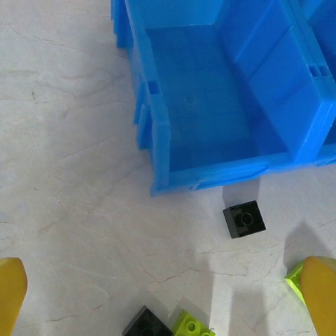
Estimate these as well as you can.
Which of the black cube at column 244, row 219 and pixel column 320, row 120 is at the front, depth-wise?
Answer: Pixel column 320, row 120.
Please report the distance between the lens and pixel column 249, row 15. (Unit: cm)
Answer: Approx. 29.7 cm.
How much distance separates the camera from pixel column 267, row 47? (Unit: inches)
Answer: Approx. 10.9 in.
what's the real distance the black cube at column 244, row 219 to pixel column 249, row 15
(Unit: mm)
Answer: Approx. 219 mm.
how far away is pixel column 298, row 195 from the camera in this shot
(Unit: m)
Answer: Approx. 0.326 m.
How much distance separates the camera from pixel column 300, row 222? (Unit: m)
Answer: Approx. 0.316 m.
